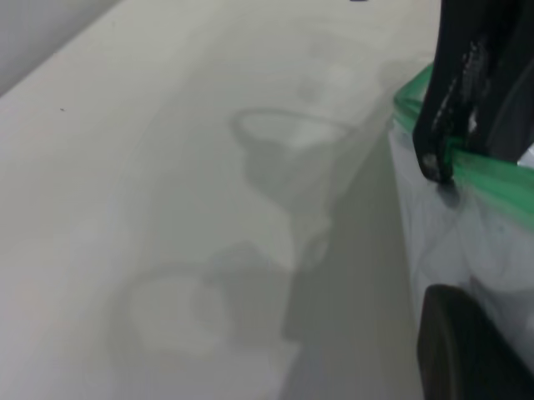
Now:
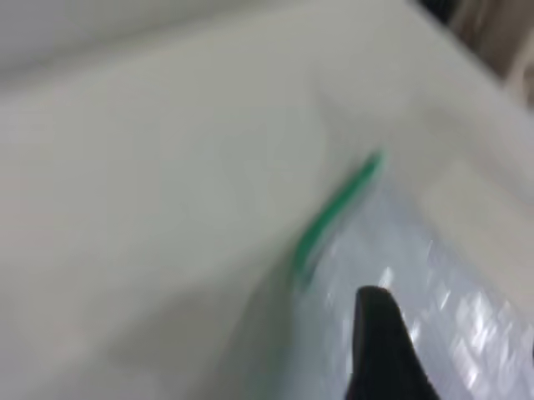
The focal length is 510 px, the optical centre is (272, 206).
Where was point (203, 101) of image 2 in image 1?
[114, 93]
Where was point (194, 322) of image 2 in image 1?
[175, 356]
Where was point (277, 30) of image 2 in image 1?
out of view
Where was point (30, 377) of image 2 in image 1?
out of view
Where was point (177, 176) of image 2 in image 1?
[106, 193]
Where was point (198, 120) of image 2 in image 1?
[114, 118]
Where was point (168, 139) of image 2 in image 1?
[83, 155]
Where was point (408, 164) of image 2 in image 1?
[379, 59]
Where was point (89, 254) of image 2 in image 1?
[21, 332]
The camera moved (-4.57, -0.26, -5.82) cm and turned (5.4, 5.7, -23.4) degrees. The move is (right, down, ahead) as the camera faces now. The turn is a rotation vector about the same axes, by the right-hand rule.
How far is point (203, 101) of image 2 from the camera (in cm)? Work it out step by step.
Match in image 1: (114, 93)
Lens distortion: small
With the camera's turn undone = (114, 93) rotated by (-5.4, -5.7, 23.4) degrees = (112, 75)
Disparity in x = 112 - 203 = -91 px
Pixels from centre = 112 - 272 = -160 px
Depth = (focal length × move right - pixels from centre × move ahead) / disparity = (510 × (-4.57) - (-160) × (-5.82)) / (-91) = (-2330.7 - 931.2) / (-91) = -3261.9 / (-91) = 35.8 cm
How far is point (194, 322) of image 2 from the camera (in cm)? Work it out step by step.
Match in image 1: (175, 356)
Lens distortion: small
With the camera's turn undone = (175, 356) rotated by (-5.4, -5.7, 23.4) degrees = (54, 349)
Disparity in x = 54 - 194 = -140 px
Pixels from centre = 54 - 272 = -218 px
Depth = (focal length × move right - pixels from centre × move ahead) / disparity = (510 × (-4.57) - (-218) × (-5.82)) / (-140) = (-2330.7 - 1268.76) / (-140) = -3599.46 / (-140) = 25.7 cm
